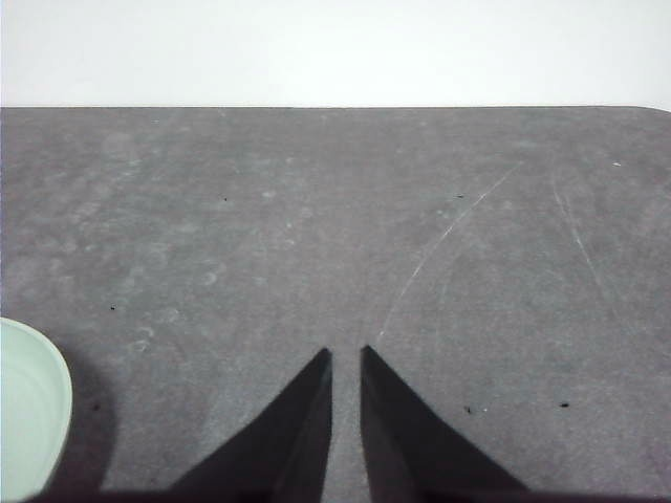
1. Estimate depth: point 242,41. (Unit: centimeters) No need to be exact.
63cm or so.
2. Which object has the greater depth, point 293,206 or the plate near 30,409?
Point 293,206 sits farther back.
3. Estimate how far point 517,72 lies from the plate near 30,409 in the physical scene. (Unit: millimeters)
The distance is about 669mm.
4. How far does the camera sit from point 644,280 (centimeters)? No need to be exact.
Approximately 35cm.
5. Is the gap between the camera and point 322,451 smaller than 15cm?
yes
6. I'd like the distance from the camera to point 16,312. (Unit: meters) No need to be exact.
Close to 0.31m.
